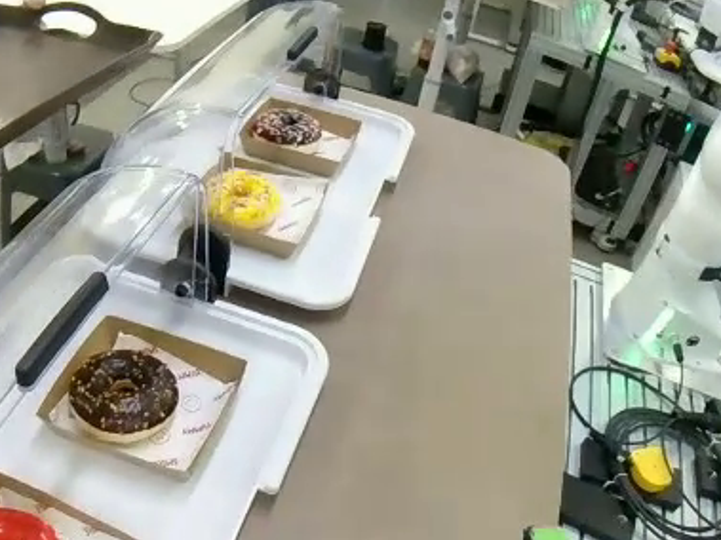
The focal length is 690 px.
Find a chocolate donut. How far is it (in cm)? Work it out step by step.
Pixel: (120, 392)
Opposite edges: (69, 396), (177, 396)
Span in pixels = 177 − 69 = 108 px
Physical span ≈ 9.2 cm
Depth = focal length × physical span ÷ span in pixels = 690 × 9.2 ÷ 108 = 58.8 cm
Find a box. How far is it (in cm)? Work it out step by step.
Pixel: (223, 366)
Opposite edges: (66, 367), (223, 423)
Span in pixels = √((223 − 66)² + (423 − 367)²) = 167 px
Physical span ≈ 14.7 cm
Depth = focal length × physical span ÷ span in pixels = 690 × 14.7 ÷ 167 = 60.7 cm
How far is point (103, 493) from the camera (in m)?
0.534
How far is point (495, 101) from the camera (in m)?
2.832
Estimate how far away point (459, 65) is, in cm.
225.8
